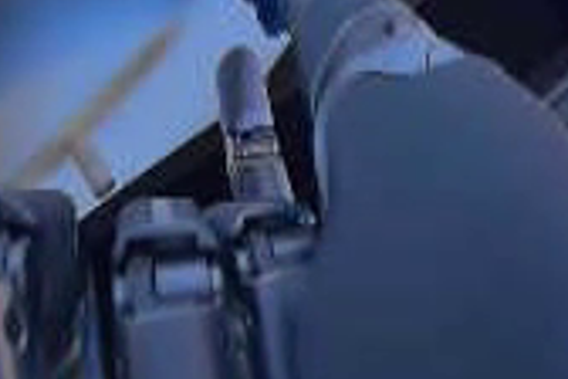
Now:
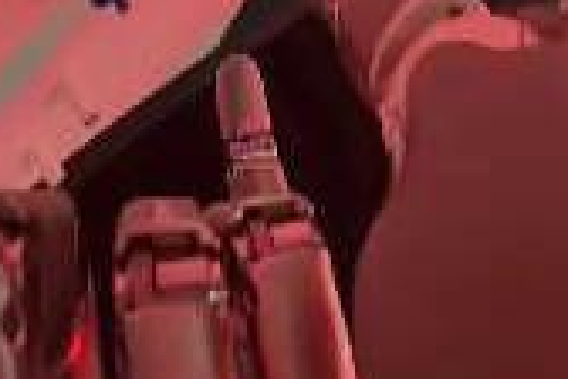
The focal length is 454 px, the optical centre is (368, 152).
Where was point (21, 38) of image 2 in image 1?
[12, 94]
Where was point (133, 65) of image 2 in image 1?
[161, 117]
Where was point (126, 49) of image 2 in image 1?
[152, 100]
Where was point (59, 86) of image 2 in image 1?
[68, 144]
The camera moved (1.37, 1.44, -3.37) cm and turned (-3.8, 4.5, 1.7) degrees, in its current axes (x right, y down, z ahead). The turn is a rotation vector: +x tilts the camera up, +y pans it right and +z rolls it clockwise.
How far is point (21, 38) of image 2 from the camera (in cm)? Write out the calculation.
In image 1: (12, 94)
Lens distortion: too large to triangulate
Estimated depth ≈ 11.9 cm
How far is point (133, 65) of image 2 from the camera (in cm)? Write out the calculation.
In image 1: (161, 117)
Lens distortion: too large to triangulate
Estimated depth ≈ 22.3 cm
